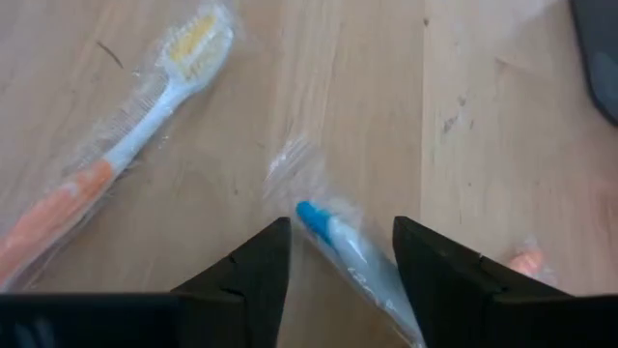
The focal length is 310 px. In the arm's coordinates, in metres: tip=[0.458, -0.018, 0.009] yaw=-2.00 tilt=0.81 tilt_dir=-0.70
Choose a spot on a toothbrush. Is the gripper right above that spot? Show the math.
Toothbrush: at (198, 46)
Spot straight below the gripper: (340, 228)
Gap right in the picture ≈ -0.057 m
Gap up in the picture ≈ 0.066 m
Picture right, in the arm's axes = (cos(yaw), sin(yaw)) = (cos(-2.00), sin(-2.00)) = (-0.416, -0.909)
Picture up, in the arm's axes = (-sin(yaw), cos(yaw)) = (0.909, -0.416)
Move = gap right × picture right + gap up × picture up = -0.057 × (-0.416, -0.909) + 0.066 × (0.909, -0.416) = (0.084, 0.024) m
Target = tip + move = (0.458, -0.018) + (0.084, 0.024) = (0.542, 0.006) m
Distance to move = √(0.084² + 0.024²) = 0.087 m
Lined up (within 0.02 m)? 0.087 ≥ 0.02, so no
